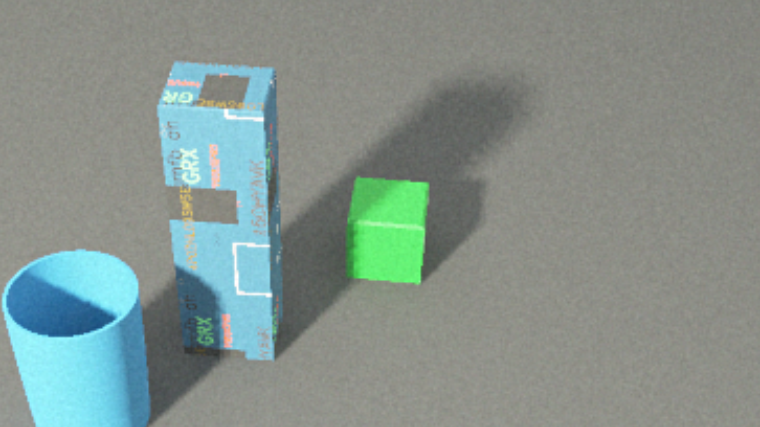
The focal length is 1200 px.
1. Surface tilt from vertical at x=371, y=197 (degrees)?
Approximately 90°
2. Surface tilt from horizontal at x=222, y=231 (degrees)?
Approximately 90°
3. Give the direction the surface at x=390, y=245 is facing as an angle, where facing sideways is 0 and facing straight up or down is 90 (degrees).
Approximately 0°
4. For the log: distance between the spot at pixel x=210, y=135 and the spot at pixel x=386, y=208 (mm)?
Approximately 125 mm
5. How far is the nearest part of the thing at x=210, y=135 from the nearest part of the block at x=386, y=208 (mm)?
Approximately 37 mm
